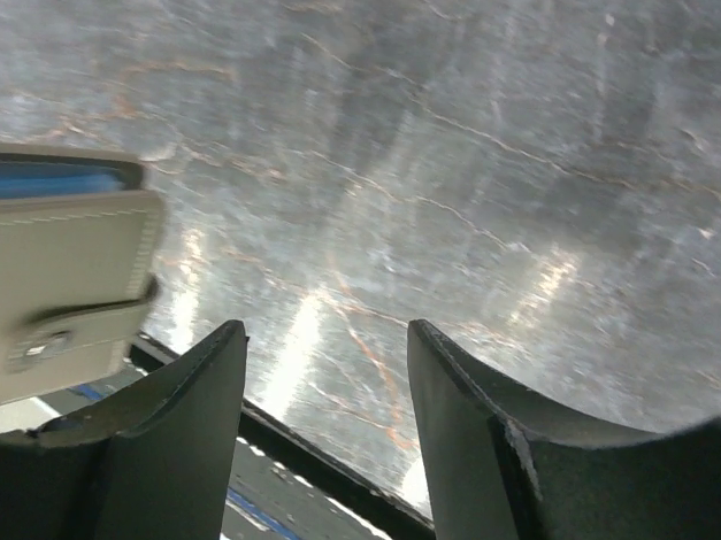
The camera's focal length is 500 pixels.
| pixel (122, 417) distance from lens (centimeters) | 7.5 |
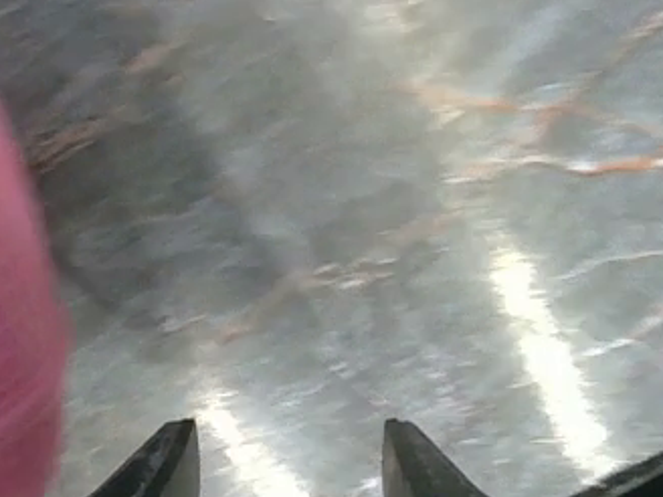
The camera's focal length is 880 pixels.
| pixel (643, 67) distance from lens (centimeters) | 15.5 |
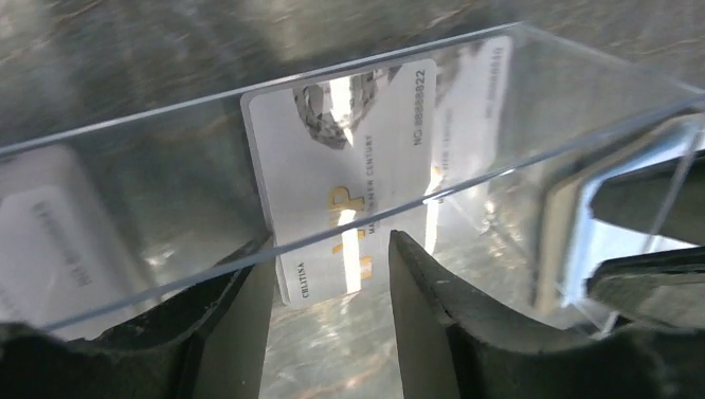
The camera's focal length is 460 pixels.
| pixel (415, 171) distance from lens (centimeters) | 16.3 |
